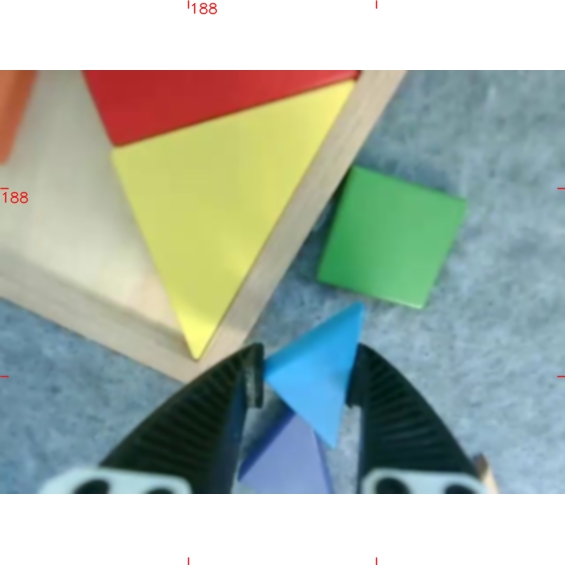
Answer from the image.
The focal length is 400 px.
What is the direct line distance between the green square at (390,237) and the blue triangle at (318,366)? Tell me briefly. About 43 mm, straight-line.
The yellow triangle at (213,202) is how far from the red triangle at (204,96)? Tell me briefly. Around 28 mm.
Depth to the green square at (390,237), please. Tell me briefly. Somewhere near 118 mm.
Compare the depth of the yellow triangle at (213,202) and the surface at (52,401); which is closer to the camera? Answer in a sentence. Pretty sure it's the yellow triangle at (213,202).
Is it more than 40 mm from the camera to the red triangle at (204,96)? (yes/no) Yes
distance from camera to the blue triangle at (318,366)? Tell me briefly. 110 mm from the camera.
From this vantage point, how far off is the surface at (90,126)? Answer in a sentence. I'd estimate 115 mm.
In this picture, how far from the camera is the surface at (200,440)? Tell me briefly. Approximately 84 mm.
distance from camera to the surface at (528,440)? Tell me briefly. About 157 mm from the camera.
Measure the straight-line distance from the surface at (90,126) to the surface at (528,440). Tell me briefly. Straight line: 189 mm.
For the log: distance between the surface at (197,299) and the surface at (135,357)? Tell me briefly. 31 mm or so.
